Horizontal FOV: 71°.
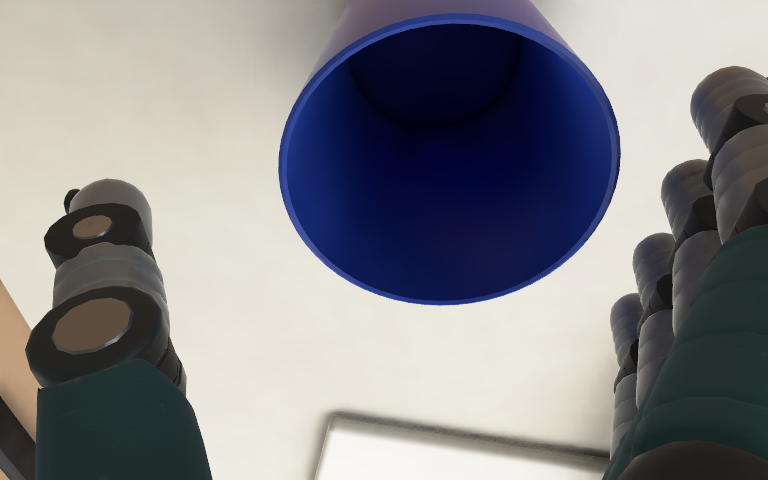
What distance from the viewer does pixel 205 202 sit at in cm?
27.6

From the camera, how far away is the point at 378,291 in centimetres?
15.8

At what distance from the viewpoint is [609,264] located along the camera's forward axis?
0.954ft

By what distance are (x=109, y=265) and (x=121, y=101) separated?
0.161m

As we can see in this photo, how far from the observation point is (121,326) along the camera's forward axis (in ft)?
0.316

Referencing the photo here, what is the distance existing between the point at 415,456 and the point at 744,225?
1.174ft

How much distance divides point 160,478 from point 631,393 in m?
0.110

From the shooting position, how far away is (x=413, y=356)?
0.346 metres

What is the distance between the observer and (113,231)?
0.121 meters

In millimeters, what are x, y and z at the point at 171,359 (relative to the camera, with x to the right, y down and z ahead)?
(-42, 23, 105)

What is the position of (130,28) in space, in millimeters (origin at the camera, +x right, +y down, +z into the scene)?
(-105, -88, 222)

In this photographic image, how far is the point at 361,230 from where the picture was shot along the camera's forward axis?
17.1 cm

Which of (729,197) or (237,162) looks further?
(237,162)

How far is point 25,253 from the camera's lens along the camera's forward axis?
0.304 m

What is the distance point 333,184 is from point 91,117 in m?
0.148

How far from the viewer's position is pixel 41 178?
271mm

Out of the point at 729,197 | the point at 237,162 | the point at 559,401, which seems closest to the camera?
the point at 729,197

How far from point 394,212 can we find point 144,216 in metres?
0.082

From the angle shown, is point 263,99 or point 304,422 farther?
point 304,422

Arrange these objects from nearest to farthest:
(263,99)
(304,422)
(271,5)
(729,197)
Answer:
(729,197), (271,5), (263,99), (304,422)

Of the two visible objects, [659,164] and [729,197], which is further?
[659,164]

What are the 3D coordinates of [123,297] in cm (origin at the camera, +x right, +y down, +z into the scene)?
(-5.0, 1.1, 10.3)

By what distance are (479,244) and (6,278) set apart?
293 millimetres
